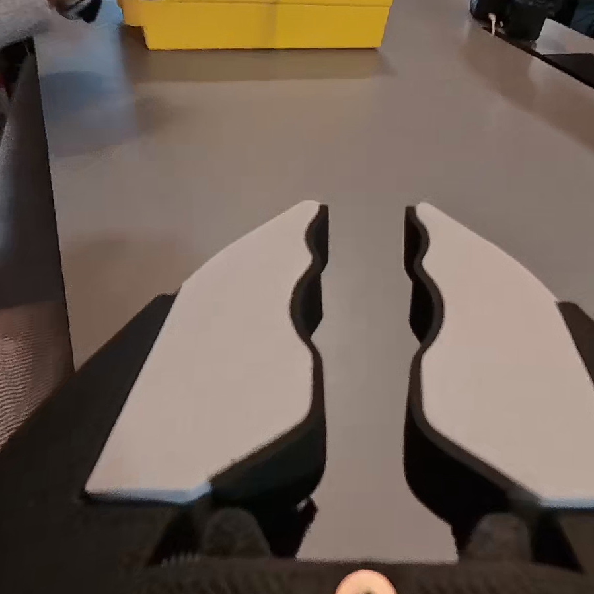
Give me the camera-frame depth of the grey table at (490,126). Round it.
0.48 metres
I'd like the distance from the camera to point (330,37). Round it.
0.58 metres
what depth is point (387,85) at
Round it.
0.53 metres
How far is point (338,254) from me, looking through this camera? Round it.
0.33 metres
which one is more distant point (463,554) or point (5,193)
Point (5,193)
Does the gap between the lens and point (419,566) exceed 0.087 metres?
No
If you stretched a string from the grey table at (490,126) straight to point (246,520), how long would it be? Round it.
0.49 metres
